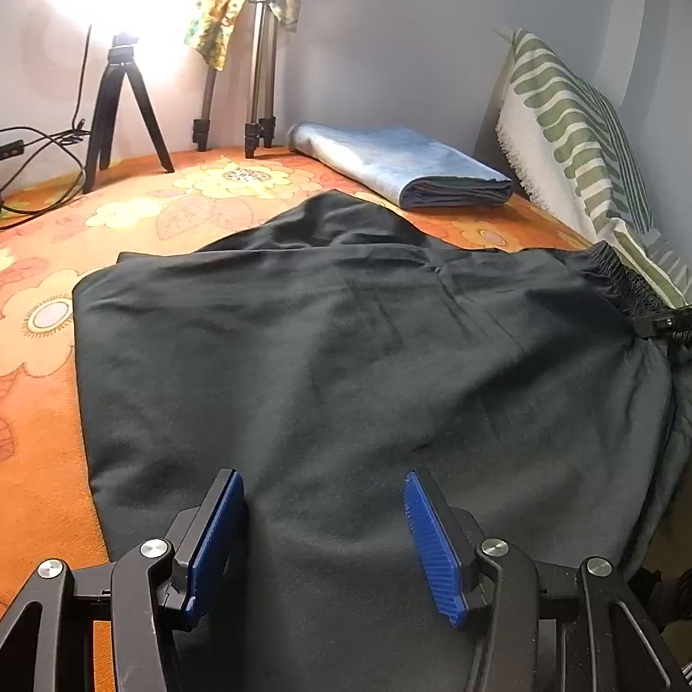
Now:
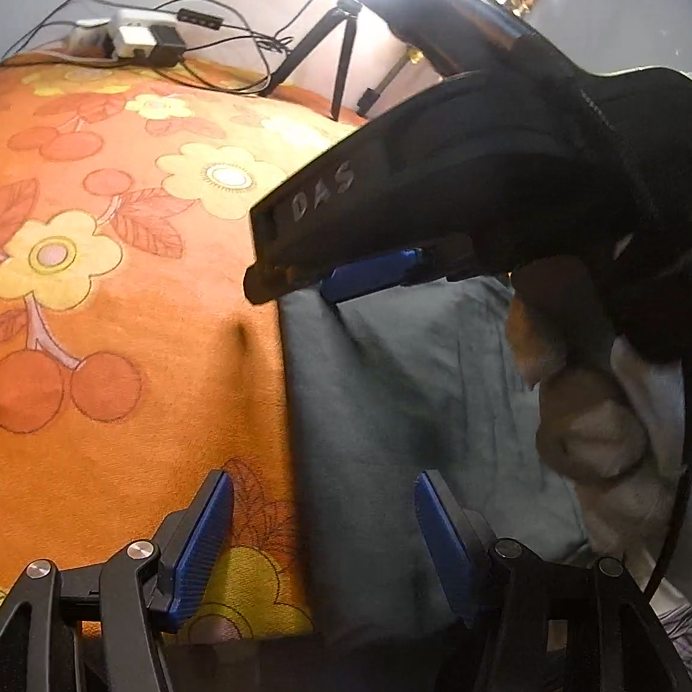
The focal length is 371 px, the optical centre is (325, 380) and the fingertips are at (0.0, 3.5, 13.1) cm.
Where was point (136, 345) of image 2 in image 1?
[3, 583]
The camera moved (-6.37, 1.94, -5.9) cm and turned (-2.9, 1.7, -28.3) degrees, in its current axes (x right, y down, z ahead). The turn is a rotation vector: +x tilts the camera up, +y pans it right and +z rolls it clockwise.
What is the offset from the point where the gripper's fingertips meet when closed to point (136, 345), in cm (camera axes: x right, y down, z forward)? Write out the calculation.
In image 1: (3, 583)
Lens distortion: too large to triangulate
Estimated depth ≈ 13.8 cm
Right of the camera ≈ -7.8 cm
Down from the camera ≈ -1.4 cm
Offset = (right, down, depth) − fingertips = (-7.8, -1.4, 13.8) − (0.0, 3.5, 13.1) = (-7.8, -4.9, 0.7) cm
If I closed now, would that point be between the fingertips? no
